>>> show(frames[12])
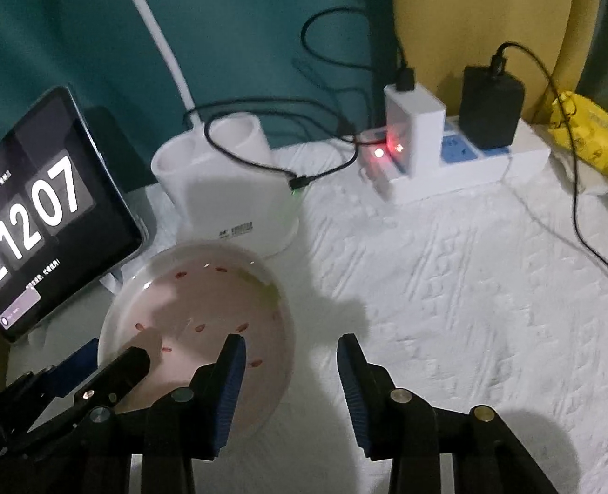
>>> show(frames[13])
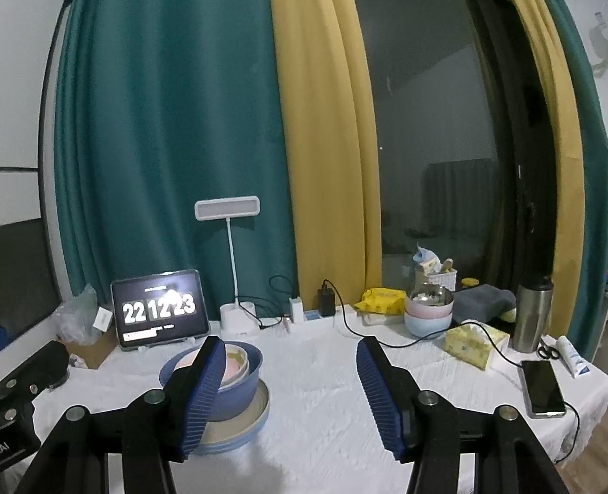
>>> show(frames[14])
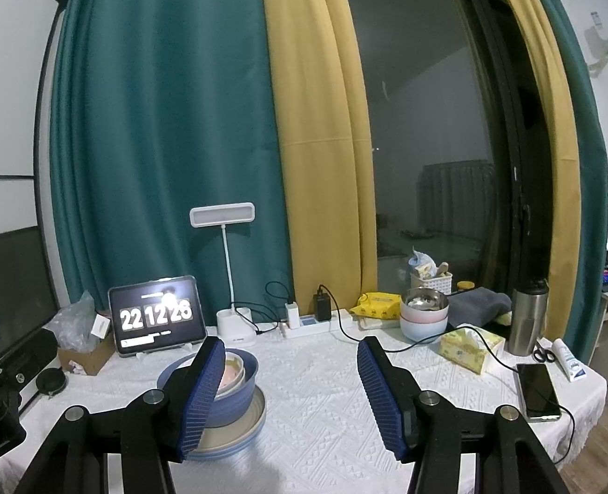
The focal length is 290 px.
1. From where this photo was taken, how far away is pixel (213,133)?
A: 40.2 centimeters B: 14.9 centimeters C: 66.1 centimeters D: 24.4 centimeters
C: 66.1 centimeters
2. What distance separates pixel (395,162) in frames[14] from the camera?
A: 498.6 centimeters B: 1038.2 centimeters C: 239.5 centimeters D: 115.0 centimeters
D: 115.0 centimeters
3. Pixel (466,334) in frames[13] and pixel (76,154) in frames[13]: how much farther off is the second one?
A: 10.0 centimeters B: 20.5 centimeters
A: 10.0 centimeters
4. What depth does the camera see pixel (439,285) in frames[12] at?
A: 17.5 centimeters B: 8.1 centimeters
A: 17.5 centimeters
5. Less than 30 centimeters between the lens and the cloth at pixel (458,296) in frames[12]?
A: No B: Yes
B: Yes
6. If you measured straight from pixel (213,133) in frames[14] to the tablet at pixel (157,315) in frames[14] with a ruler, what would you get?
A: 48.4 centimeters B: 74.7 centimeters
A: 48.4 centimeters
